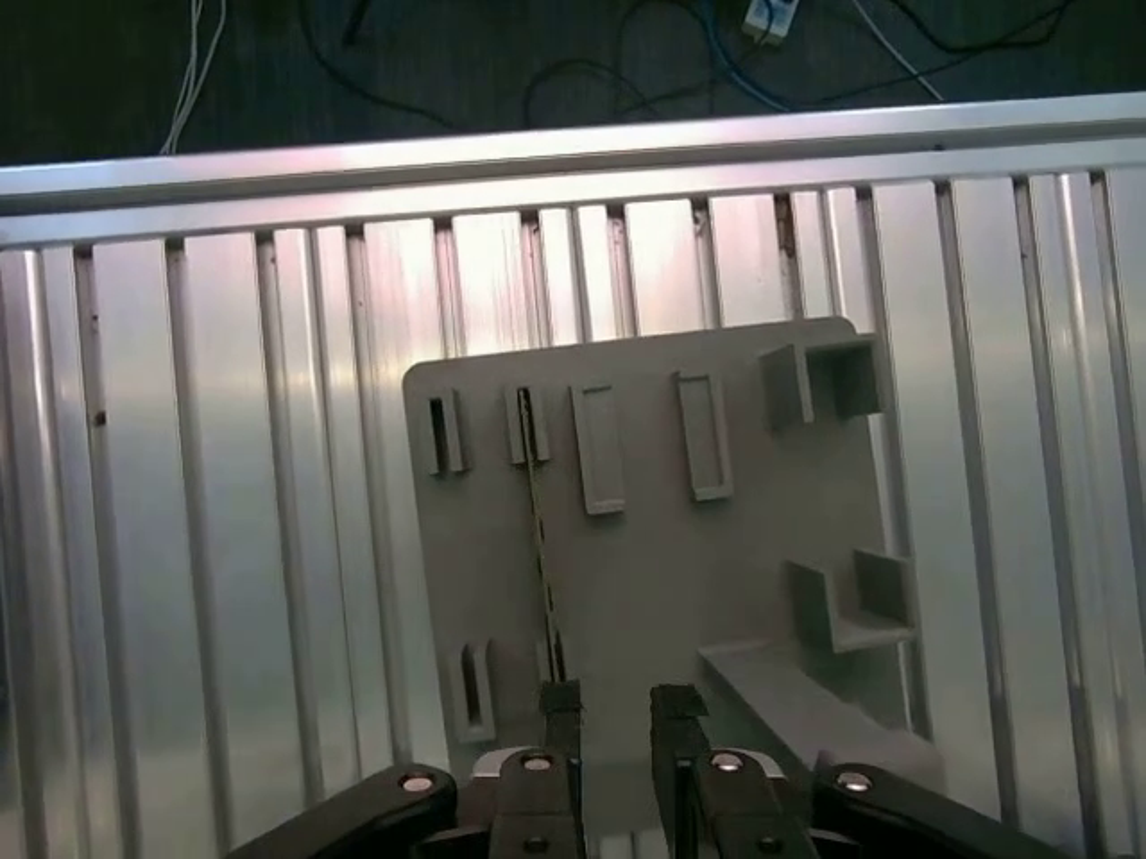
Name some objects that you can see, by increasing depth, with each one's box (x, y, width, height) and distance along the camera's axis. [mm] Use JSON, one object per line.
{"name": "gray plastic tray", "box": [405, 319, 510, 452], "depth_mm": 307}
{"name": "white cable", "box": [161, 0, 66, 154], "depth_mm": 1125}
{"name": "black cable", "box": [521, 57, 138, 72], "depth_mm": 1162}
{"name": "blue cable", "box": [704, 0, 87, 113], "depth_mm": 1187}

